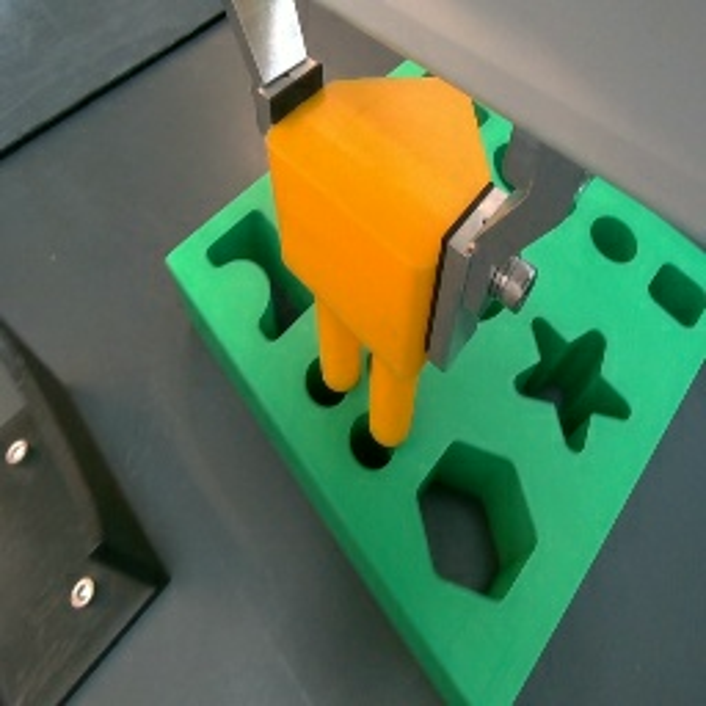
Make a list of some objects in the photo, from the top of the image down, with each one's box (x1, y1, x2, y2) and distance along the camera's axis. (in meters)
green shape sorting board: [168, 176, 706, 706], 0.206 m
black plastic part: [0, 323, 165, 706], 0.221 m

